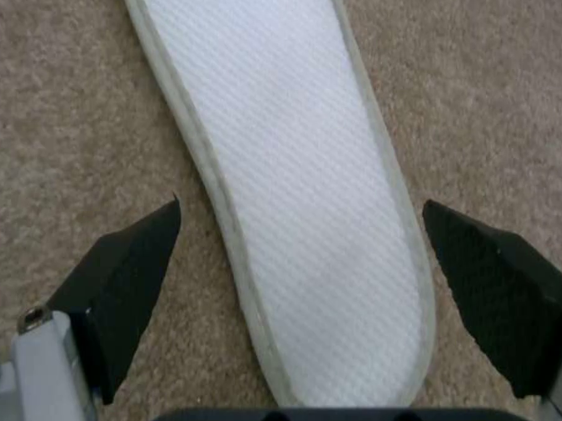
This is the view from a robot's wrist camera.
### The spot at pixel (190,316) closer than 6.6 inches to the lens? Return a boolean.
true

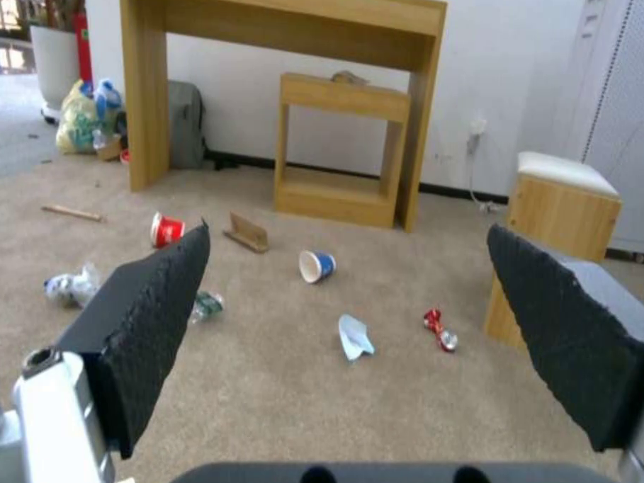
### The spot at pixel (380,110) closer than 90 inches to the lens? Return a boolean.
true

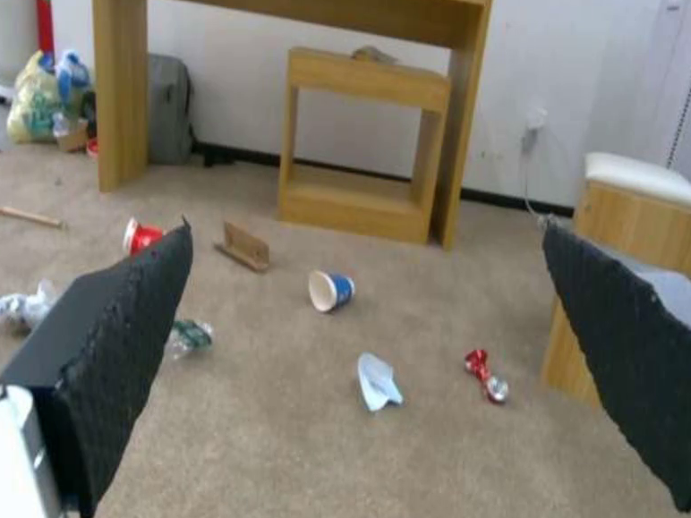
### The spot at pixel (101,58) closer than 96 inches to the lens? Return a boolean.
true

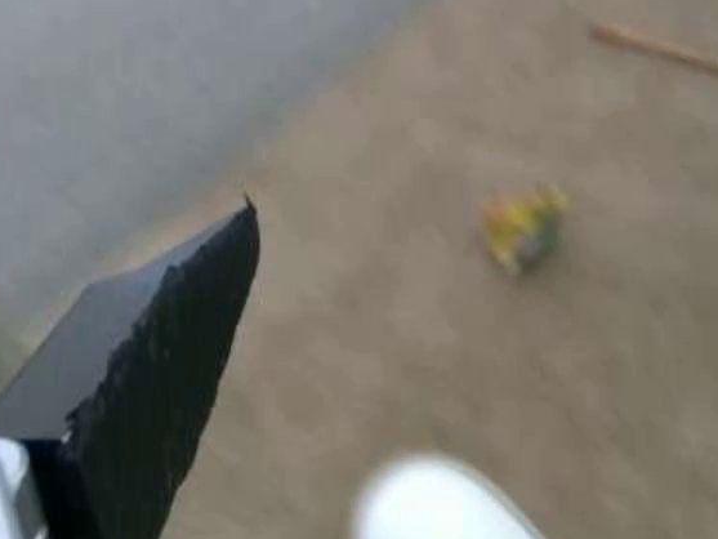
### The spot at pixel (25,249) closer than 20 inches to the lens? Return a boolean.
false

